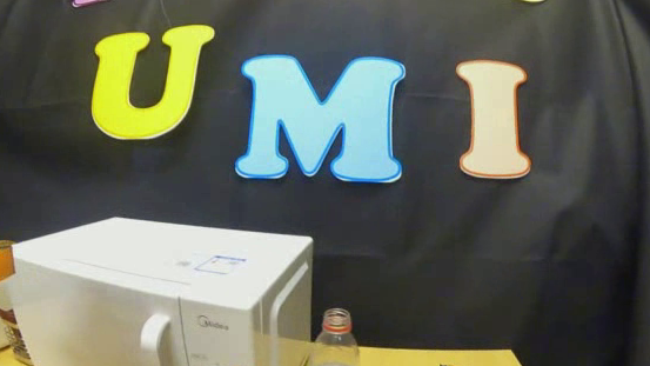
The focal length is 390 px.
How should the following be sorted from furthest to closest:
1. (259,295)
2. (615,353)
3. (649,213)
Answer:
(615,353) → (649,213) → (259,295)

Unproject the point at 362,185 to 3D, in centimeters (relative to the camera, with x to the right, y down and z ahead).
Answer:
(7.7, 0.5, 77.1)

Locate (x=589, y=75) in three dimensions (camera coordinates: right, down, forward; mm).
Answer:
(608, -305, 699)

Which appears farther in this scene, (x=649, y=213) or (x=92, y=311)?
(x=649, y=213)

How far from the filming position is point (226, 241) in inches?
21.88

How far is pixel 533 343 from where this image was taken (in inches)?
26.87

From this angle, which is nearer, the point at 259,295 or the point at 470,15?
the point at 259,295

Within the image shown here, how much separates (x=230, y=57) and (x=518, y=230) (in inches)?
30.34

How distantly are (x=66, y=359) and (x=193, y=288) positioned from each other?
28.8 centimetres

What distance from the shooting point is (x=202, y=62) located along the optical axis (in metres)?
0.825

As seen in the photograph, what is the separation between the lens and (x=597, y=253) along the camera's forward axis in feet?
2.134

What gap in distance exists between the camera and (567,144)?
709mm

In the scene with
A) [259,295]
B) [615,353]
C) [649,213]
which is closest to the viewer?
[259,295]

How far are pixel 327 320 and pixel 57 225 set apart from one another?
852 millimetres

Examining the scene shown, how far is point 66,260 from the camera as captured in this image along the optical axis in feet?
1.311

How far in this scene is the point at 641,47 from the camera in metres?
0.556

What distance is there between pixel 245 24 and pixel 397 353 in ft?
2.917

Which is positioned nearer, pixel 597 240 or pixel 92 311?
pixel 92 311

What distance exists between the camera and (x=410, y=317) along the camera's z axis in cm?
73.7

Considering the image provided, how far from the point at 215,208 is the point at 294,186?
18.4 cm

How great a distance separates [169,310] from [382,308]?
520mm

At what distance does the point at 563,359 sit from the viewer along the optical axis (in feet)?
2.151

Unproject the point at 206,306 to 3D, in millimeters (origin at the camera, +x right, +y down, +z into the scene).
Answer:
(-115, 131, 330)
